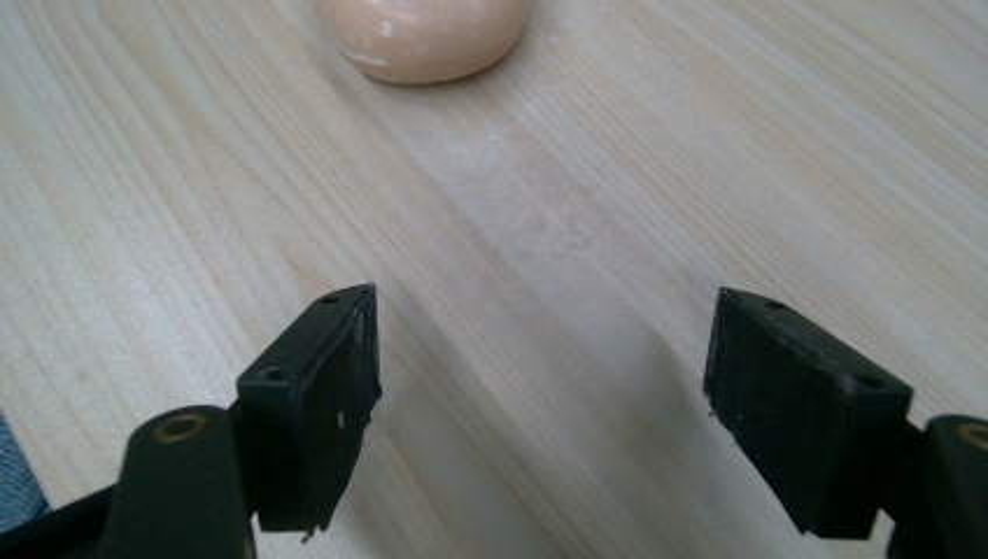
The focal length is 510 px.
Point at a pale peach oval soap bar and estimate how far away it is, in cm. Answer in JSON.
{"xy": [413, 40], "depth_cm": 11.7}
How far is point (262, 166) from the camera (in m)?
0.129
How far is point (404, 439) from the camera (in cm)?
11.0
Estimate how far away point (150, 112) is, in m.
0.134
